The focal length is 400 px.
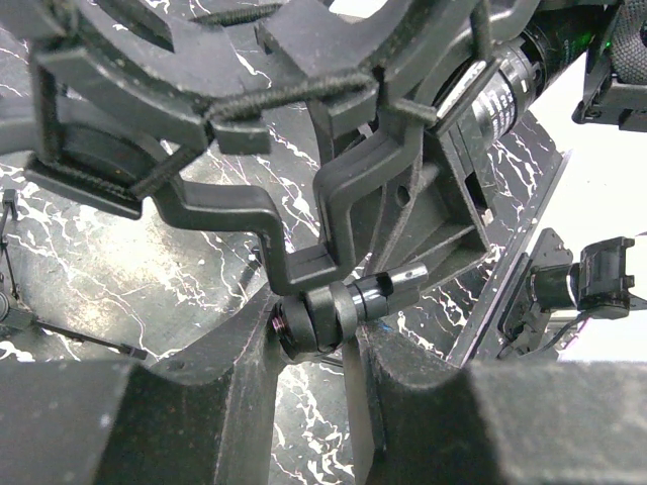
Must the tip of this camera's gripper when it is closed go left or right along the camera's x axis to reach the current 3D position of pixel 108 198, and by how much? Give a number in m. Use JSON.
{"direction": "left", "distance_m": 0.033}

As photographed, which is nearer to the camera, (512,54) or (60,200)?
(512,54)

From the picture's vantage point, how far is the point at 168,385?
4.1cm

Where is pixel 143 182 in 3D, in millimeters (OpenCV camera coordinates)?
(-30, -11, 67)

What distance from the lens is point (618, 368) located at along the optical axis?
0.034m

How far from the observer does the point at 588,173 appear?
68.7cm

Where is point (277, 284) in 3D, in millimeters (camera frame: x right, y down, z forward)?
(-10, 10, 100)

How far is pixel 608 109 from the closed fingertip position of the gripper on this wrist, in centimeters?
17.8

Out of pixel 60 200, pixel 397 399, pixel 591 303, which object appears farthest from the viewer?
pixel 591 303

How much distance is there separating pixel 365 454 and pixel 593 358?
0.679m

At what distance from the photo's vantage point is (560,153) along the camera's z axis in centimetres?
67.7

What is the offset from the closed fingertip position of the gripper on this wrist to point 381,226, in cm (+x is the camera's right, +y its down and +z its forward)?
(3.2, -2.7, 3.4)

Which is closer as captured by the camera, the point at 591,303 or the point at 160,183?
the point at 160,183

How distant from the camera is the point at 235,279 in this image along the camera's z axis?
0.380m

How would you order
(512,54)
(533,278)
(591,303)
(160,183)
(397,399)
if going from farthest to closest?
1. (533,278)
2. (591,303)
3. (512,54)
4. (160,183)
5. (397,399)

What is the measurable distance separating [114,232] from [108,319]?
74 mm

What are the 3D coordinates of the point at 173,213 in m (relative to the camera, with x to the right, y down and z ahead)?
(-0.027, -0.006, 0.076)

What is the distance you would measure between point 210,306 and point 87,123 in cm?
31.8

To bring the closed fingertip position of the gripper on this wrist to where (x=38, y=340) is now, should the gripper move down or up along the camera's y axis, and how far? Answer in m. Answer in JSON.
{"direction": "down", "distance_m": 0.055}

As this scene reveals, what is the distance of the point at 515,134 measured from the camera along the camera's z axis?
61.1 centimetres

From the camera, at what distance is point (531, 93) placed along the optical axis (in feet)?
0.654

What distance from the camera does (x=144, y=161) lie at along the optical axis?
0.066 m

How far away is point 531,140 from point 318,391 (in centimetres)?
51.8

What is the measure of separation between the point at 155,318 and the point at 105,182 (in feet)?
0.996

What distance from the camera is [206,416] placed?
5.0 centimetres

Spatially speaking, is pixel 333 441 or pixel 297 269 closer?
pixel 297 269

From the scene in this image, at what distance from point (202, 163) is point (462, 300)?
352 millimetres
